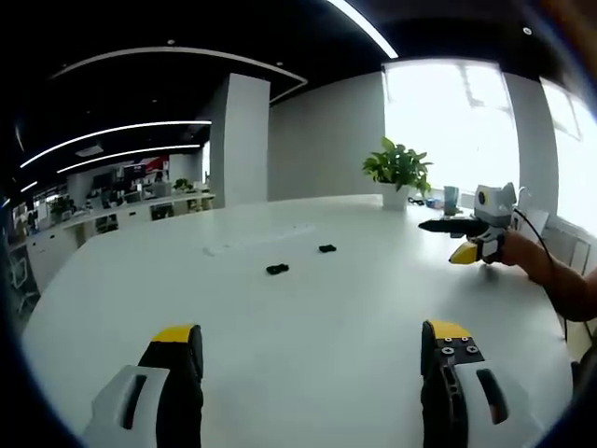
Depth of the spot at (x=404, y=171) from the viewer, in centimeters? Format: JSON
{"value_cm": 83.2}
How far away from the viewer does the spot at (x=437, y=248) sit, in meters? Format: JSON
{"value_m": 0.374}
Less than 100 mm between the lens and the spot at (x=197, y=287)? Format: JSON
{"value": false}
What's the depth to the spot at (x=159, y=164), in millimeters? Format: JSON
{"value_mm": 4479}
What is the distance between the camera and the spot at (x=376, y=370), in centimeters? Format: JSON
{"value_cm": 12.0}
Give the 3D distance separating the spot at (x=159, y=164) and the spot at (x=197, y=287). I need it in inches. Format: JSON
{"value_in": 253.8}
